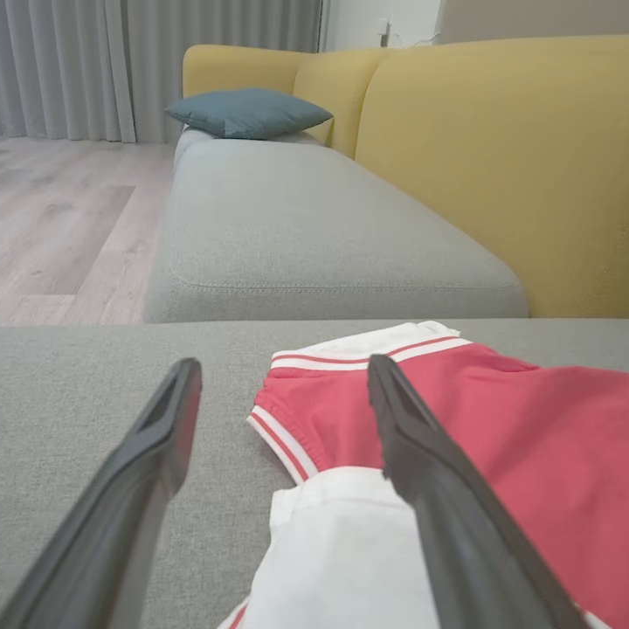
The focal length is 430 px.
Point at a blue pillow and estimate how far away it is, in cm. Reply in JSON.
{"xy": [248, 114], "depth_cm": 149.5}
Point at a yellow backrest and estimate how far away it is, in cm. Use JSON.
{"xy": [617, 155], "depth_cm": 53.8}
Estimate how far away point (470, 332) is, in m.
0.407
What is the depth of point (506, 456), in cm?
24.5
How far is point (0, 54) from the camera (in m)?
2.905
